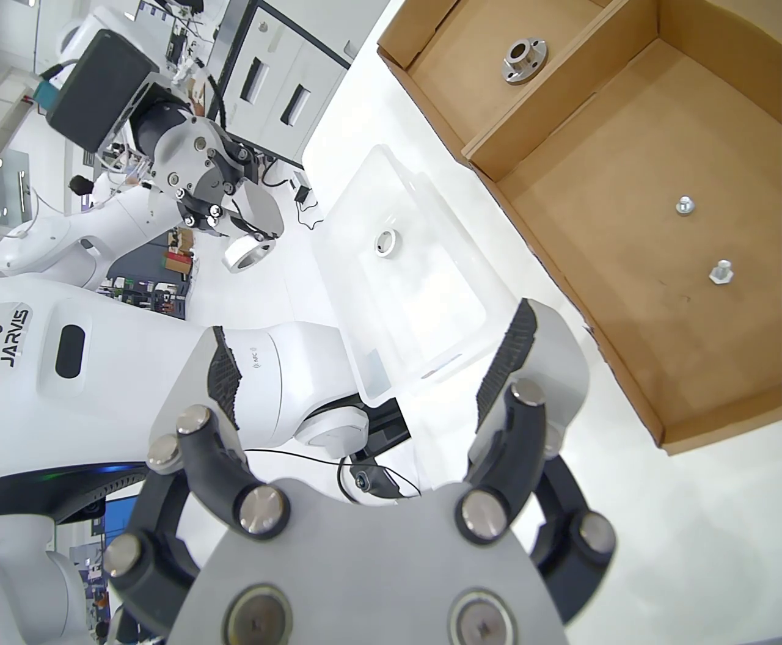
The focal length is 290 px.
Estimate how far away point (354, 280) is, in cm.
51.3
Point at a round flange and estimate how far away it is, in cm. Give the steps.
Location: (524, 61)
Endpoints: (509, 84), (538, 37)
Span in pixels = √((538 - 509)² + (84 - 37)²) = 55 px
Actual span ≈ 6.1 cm
Depth = focal length × actual span / span in pixels = 290 × 6.1 / 55 = 32.2 cm
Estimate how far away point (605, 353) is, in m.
0.23
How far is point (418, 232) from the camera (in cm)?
44.8
